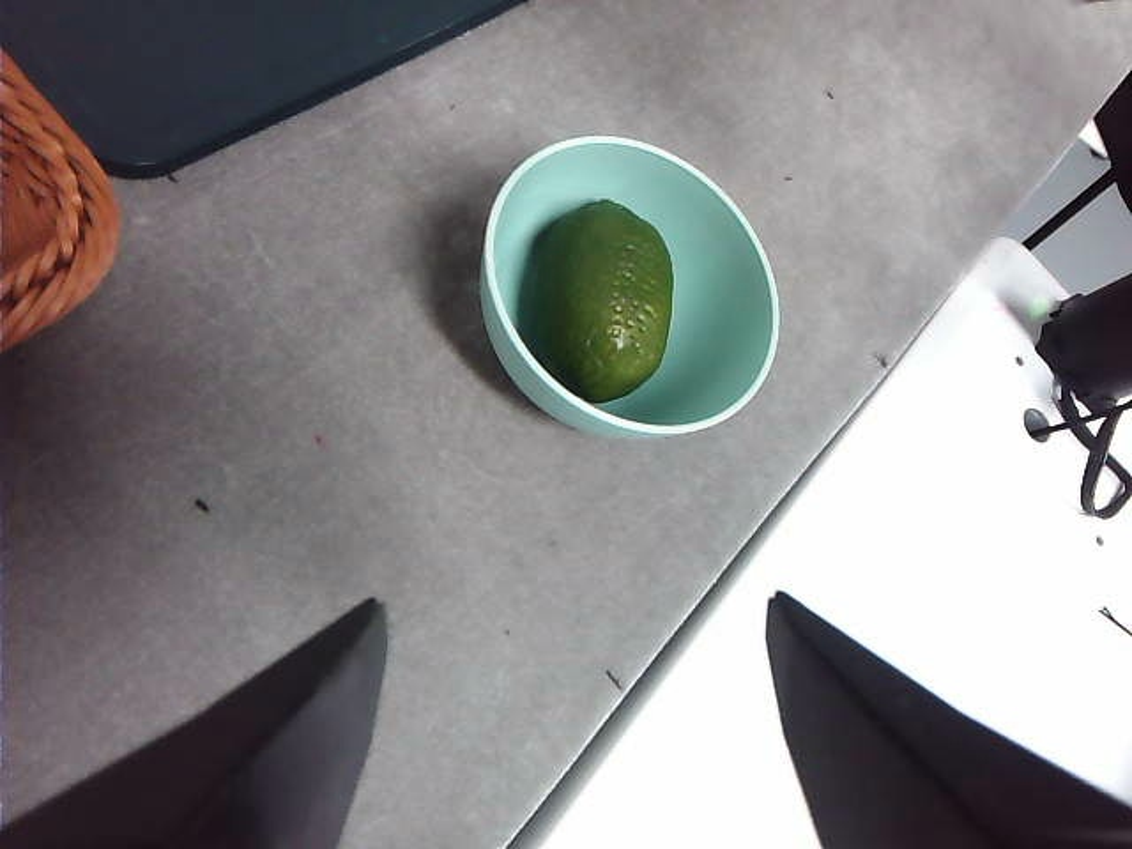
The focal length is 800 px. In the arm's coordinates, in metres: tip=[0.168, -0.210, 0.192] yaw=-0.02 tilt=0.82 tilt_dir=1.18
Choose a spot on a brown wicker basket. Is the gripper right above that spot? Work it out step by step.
Brown wicker basket: at (61, 221)
Going straight down, the gripper lands at: (401, 699)
Gap right in the picture ~ -0.111 m
Gap up in the picture ~ 0.115 m
Picture right, in the arm's axes = (cos(yaw), sin(yaw)) = (cos(-0.02), sin(-0.02)) = (1.000, -0.020)
Picture up, in the arm's axes = (-sin(yaw), cos(yaw)) = (0.020, 1.000)
Move = gap right * picture right + gap up * picture up = -0.111 * (1.000, -0.020) + 0.115 * (0.020, 1.000) = (-0.109, 0.117) m
Goal = tip + move = (0.168, -0.210) + (-0.109, 0.117) = (0.059, -0.093) m
Distance to move = sqrt((-0.109)**2 + 0.117**2) = 0.160 m
Lined up (within 0.02 m)? 0.160 >= 0.02, so no
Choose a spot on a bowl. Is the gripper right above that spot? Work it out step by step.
Bowl: at (713, 370)
Going straight down, the gripper lands at: (401, 699)
Gap right in the picture ~ 0.110 m
Gap up in the picture ~ 0.126 m
Picture right, in the arm's axes = (cos(yaw), sin(yaw)) = (cos(-0.02), sin(-0.02)) = (1.000, -0.020)
Picture up, in the arm's axes = (-sin(yaw), cos(yaw)) = (0.020, 1.000)
Move = gap right * picture right + gap up * picture up = 0.110 * (1.000, -0.020) + 0.126 * (0.020, 1.000) = (0.113, 0.124) m
Goal = tip + move = (0.168, -0.210) + (0.113, 0.124) = (0.281, -0.086) m
Distance to move = sqrt(0.113**2 + 0.124**2) = 0.168 m
Lined up (within 0.02 m)? 0.168 >= 0.02, so no
